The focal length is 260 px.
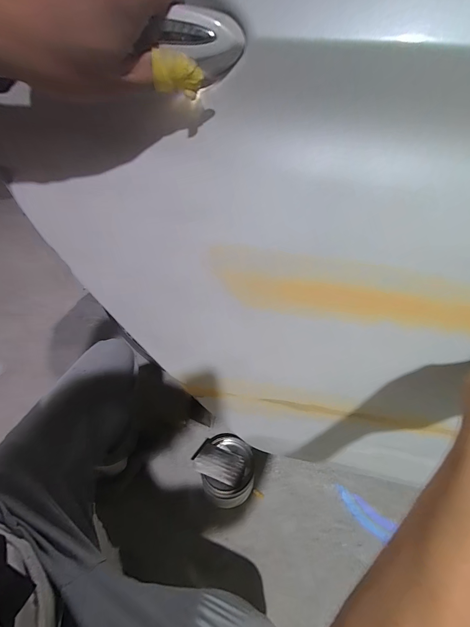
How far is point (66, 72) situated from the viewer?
17.9cm

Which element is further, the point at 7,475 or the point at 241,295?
the point at 7,475

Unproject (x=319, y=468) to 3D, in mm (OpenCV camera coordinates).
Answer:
(260, 476, 791)

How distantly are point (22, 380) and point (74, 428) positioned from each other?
30.37 inches

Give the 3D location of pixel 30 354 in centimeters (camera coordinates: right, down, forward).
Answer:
(-84.8, 17.3, 112.0)

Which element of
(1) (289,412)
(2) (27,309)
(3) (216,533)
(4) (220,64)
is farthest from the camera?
(2) (27,309)

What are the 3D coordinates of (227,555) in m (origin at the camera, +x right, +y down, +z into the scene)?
(-0.017, 0.592, 0.636)

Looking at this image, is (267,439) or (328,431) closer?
(328,431)

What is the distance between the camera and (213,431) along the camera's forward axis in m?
0.890

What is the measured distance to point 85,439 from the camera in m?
0.489

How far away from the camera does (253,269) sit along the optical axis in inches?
10.25

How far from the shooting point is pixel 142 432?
86.4 cm

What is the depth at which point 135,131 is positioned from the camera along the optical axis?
28.4 cm

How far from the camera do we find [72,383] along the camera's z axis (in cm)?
50.1

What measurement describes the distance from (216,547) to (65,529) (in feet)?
1.308

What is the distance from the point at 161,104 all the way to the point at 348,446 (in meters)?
0.517

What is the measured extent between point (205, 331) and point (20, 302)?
1460 mm

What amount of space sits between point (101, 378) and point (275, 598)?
0.608 metres

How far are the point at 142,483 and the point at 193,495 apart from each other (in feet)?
0.503

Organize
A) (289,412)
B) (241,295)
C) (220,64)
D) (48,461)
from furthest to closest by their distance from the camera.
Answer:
(48,461) > (289,412) > (241,295) > (220,64)

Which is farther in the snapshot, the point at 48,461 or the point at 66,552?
the point at 48,461

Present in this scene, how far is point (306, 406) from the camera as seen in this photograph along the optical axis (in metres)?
0.374

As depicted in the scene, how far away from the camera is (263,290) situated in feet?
0.905
